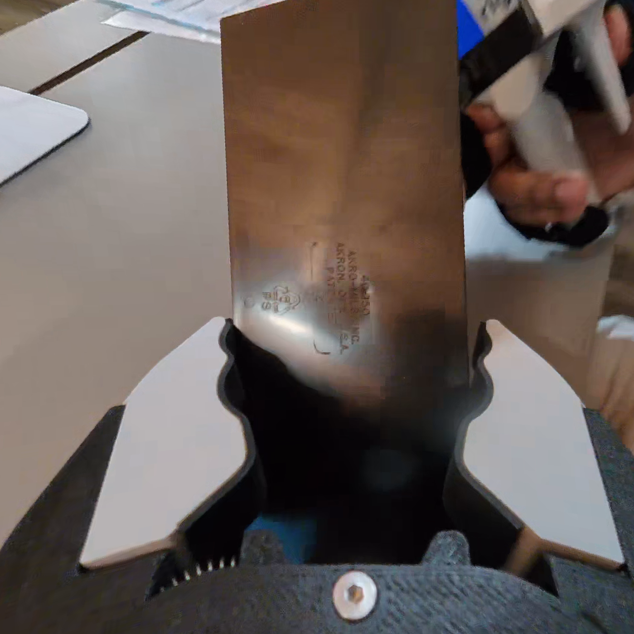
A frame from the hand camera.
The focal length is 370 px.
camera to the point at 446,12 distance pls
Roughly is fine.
11 cm
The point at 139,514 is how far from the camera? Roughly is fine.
7 cm
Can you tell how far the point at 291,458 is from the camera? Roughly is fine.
11 cm
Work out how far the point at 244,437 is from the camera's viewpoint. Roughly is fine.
8 cm
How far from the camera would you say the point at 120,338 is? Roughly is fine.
25 cm
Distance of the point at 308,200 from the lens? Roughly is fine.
12 cm
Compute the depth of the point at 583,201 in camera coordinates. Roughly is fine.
18 cm
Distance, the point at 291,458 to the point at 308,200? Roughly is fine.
8 cm
